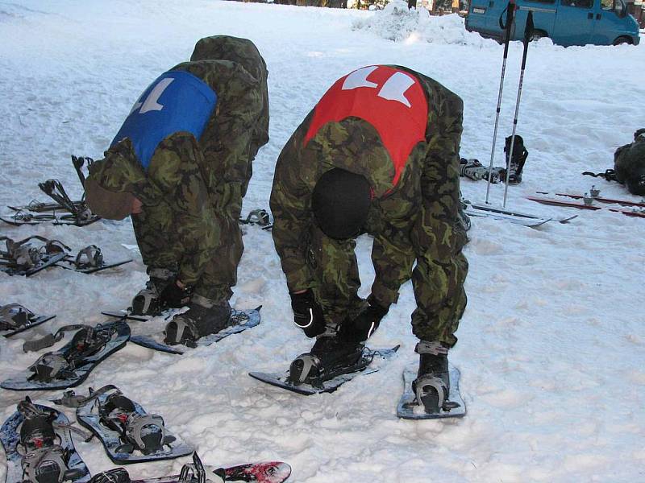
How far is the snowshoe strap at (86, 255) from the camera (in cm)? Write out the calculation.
Edges: (73, 261), (104, 261)
Actual size ≈ 19.6 cm
Size in pixels = 104 - 73 = 31 px
Focal length ≈ 670 px
Depth = focal length * actual size / size in pixels = 670 * 19.6 / 31 = 423.6 cm
